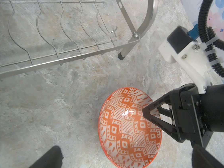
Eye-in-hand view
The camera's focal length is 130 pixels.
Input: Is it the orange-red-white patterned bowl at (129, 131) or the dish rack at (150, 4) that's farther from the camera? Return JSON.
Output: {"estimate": "orange-red-white patterned bowl"}
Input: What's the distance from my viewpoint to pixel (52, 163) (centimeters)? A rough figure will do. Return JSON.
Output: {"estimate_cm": 9}
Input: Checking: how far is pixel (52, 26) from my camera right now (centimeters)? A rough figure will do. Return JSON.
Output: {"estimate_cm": 27}
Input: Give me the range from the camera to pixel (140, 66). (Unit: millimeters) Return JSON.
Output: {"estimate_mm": 330}
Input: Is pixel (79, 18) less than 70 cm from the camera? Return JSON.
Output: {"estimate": true}
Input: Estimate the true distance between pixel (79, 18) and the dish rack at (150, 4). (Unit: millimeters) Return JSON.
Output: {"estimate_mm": 166}
